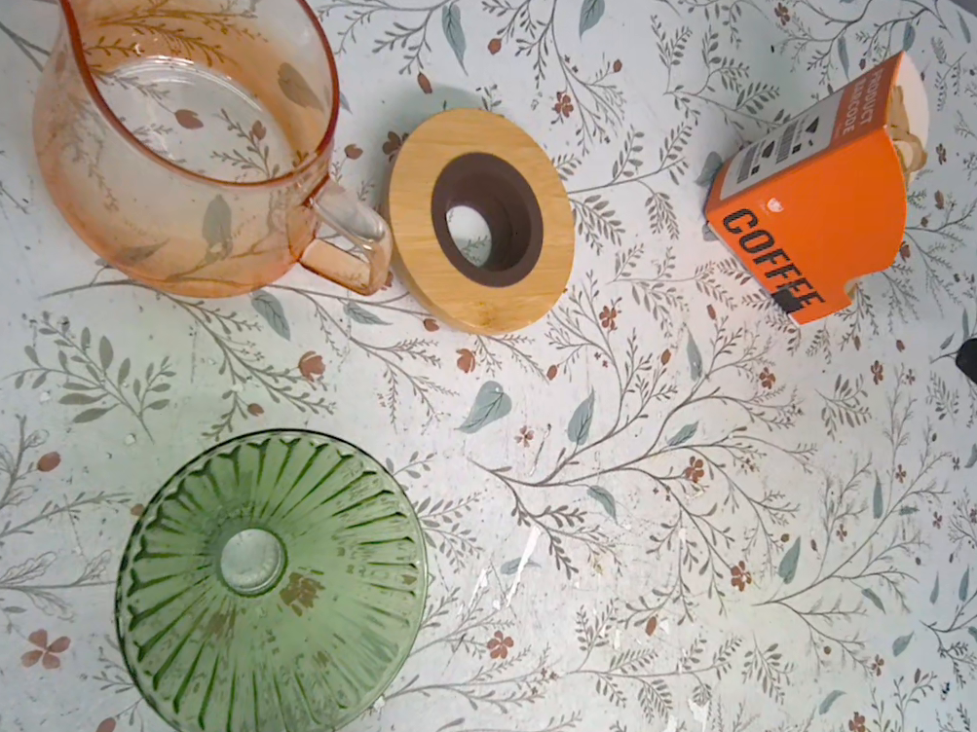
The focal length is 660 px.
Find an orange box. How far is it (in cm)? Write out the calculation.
Position in the image: (807, 201)
Edge pixels: (794, 117), (887, 266)
Size in the image = √((887 − 794)² + (266 − 117)²) = 176 px
Physical size ≈ 9.7 cm
Distance = focal length × physical size / size in the image = 660 × 9.7 / 176 = 36.4 cm
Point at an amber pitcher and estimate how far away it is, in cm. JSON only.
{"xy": [183, 124], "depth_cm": 27.2}
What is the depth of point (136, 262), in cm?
24.2
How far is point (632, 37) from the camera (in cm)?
39.9
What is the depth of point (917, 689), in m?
0.52
